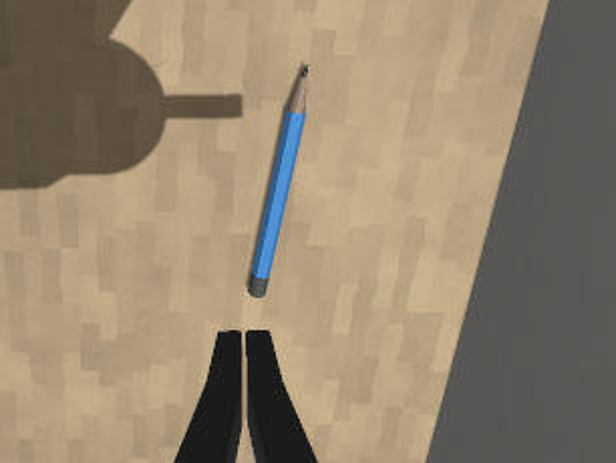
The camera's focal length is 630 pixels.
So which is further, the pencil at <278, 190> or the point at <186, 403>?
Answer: point at <186, 403>
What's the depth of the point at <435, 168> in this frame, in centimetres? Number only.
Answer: 31.7
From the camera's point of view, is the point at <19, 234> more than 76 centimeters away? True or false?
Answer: False.
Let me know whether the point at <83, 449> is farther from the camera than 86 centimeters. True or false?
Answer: False.
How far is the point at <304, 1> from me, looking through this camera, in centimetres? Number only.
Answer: 27.2
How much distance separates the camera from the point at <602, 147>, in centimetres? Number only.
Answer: 60.2
